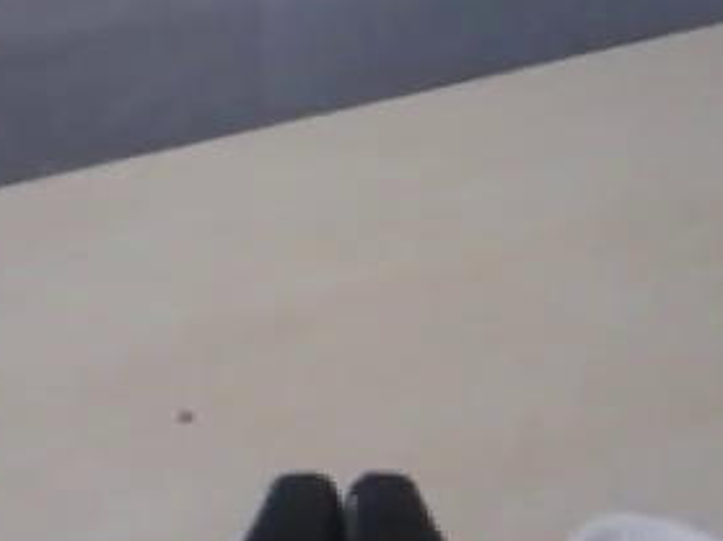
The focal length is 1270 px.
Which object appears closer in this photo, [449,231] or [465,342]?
[465,342]

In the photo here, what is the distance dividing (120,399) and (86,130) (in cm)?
32.7

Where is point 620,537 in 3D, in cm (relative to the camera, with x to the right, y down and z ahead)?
(9.4, 9.7, 47.1)

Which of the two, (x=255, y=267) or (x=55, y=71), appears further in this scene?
(x=55, y=71)

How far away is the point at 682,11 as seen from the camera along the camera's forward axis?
94.4 cm

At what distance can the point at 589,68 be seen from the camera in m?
0.773

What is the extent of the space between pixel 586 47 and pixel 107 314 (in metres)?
0.488

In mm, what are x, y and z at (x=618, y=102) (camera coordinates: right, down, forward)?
(149, -98, 743)

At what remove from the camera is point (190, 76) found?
0.820 meters

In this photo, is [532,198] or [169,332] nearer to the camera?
[169,332]

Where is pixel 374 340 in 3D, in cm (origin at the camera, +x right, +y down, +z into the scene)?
(0.6, 3.1, 56.6)

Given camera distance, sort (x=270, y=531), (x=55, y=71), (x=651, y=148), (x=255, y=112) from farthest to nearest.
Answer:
(x=255, y=112) → (x=55, y=71) → (x=651, y=148) → (x=270, y=531)

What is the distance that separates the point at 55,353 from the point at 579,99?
13.79 inches

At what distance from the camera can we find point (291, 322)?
574 mm

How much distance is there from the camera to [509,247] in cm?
62.6

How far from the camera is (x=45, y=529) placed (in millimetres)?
475

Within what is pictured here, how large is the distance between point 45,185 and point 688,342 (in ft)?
1.076

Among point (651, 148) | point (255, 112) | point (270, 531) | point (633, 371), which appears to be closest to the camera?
point (270, 531)

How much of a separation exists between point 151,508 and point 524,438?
151 mm

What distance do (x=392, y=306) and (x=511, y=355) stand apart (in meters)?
0.060

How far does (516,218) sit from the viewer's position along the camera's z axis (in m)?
0.644

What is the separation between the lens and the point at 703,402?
1.771ft

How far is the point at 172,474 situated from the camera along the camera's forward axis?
1.636ft
